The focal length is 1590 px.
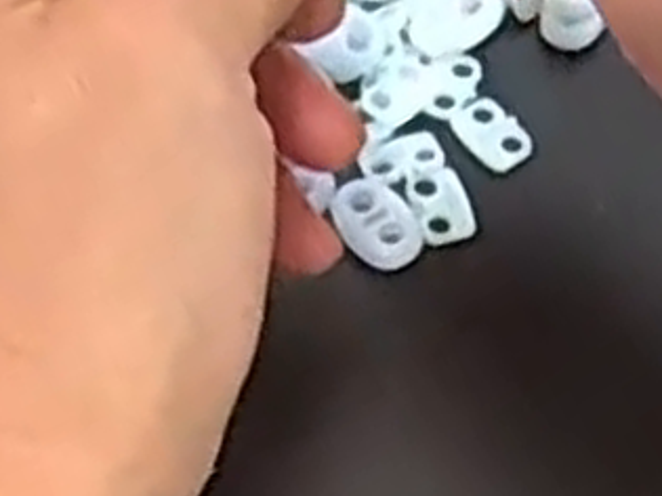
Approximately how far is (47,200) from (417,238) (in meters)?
0.13

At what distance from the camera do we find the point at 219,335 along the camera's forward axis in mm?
230

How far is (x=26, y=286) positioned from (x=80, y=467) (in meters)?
0.03

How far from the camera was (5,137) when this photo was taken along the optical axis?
0.722 feet

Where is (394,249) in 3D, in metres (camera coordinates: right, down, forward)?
(0.013, 0.000, 0.338)

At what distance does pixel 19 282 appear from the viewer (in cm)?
21.8

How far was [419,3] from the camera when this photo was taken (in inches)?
14.63

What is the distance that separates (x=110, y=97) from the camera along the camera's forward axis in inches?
8.64

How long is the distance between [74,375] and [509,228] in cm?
20.7

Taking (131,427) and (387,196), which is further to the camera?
(387,196)

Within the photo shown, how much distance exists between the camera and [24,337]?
0.22 metres

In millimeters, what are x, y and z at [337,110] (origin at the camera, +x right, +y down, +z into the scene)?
(1, -25, 291)

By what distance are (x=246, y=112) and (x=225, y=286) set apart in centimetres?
2.6

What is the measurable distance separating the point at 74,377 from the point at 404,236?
0.13m

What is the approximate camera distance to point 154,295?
0.730 ft

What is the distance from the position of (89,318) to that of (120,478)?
0.02 meters

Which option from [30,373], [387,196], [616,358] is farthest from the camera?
[616,358]

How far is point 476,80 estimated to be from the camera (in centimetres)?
36.4

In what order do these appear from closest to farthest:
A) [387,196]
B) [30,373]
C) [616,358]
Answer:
1. [30,373]
2. [387,196]
3. [616,358]

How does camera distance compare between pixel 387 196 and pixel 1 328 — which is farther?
pixel 387 196

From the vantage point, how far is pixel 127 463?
0.22 meters

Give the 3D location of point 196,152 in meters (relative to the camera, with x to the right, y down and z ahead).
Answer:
(-0.019, -0.014, 0.226)

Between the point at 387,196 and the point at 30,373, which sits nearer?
the point at 30,373
